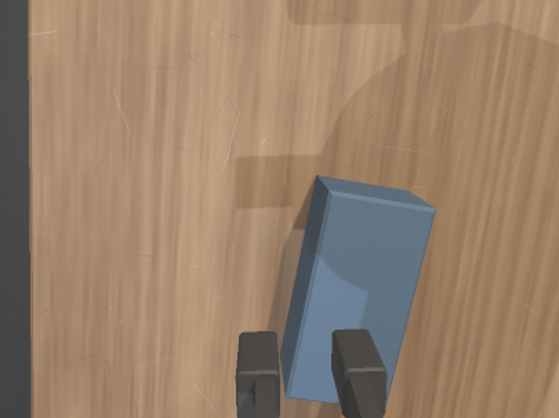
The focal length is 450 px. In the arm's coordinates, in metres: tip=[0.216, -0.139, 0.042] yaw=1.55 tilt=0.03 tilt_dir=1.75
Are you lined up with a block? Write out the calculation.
Block: at (352, 279)
Going straight down, the gripper lands at: (280, 242)
Error right in the picture ≈ 0.025 m
Error up in the picture ≈ -0.003 m
Picture right, in the arm's axes = (cos(yaw), sin(yaw)) = (cos(1.55), sin(1.55)) = (0.021, 1.000)
Picture up, in the arm's axes = (-sin(yaw), cos(yaw)) = (-1.000, 0.021)
Move = error right × picture right + error up × picture up = 0.025 × (0.021, 1.000) + (-0.003) × (-1.000, 0.021) = (0.004, 0.025) m
New position = tip + move = (0.216, -0.139) + (0.004, 0.025) = (0.220, -0.114) m
Length of the move = √(0.004² + 0.025²) = 0.025 m
Lined up (within 0.02 m)? 0.025 ≥ 0.02, so no
